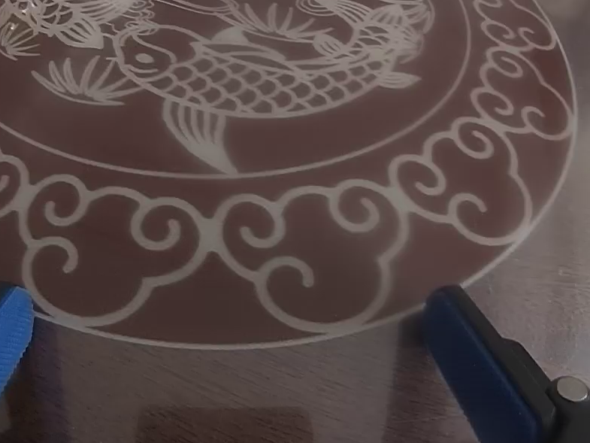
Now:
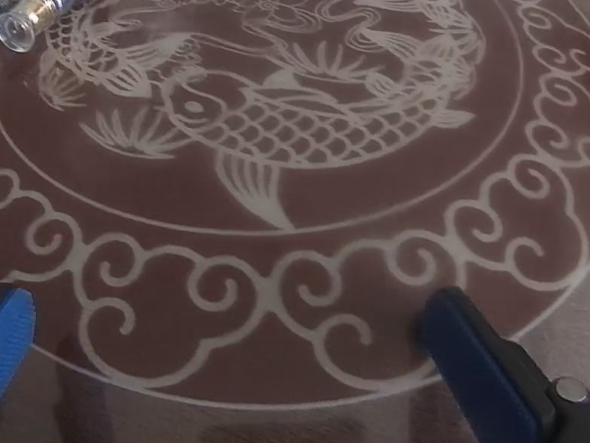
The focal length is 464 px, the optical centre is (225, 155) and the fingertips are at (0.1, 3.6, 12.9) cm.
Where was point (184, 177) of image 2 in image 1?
[131, 122]
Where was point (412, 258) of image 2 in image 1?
[354, 206]
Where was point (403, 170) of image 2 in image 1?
[347, 123]
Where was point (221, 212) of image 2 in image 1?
[165, 156]
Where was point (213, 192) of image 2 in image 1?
[159, 136]
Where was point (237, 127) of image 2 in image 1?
[185, 78]
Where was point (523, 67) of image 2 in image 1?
[470, 39]
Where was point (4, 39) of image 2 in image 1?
out of view
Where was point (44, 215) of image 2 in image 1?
out of view
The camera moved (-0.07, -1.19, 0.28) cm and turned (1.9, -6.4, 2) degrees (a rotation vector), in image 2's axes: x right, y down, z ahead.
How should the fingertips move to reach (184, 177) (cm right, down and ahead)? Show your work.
In image 1: (131, 122)
Lens distortion: small
Without the rotation = (131, 122) rotated by (-1.9, 6.4, -2) degrees = (183, 140)
Shift in y = 140 − 177 = -37 px
Pixels from centre = 140 − 155 = -15 px
Depth = (focal length × move down − pixels from centre × move ahead) / shift = (464 × (-1.19) − (-15) × 0.28) / (-37) = (-552.16 − (-4.2)) / (-37) = -547.96 / (-37) = 14.8 cm
Right of the camera = (x − centre x) × depth / focal length = (184 − 225) × 14.8 / 464 = -1.3 cm
Down from the camera = (y − centre y) × depth / focal length = (177 − 155) × 14.8 / 464 = 0.7 cm
From the fingertips = (right, down, depth) − fingertips = (-1.3, 0.7, 14.8) − (0.1, 3.6, 12.9) = (-1.4, -2.9, 1.9) cm
If I closed now, would that point be between the fingertips? no
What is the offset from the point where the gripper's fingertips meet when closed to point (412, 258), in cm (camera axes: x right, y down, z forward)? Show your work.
In image 1: (354, 206)
Lens distortion: too large to triangulate
Estimated depth ≈ 12.2 cm
Right of the camera ≈ 5.3 cm
Down from the camera ≈ 2.9 cm
From the fingertips = (right, down, depth) − fingertips = (5.3, 2.9, 12.2) − (0.1, 3.6, 12.9) = (5.2, -0.7, -0.7) cm
If I closed now, would that point be between the fingertips? no
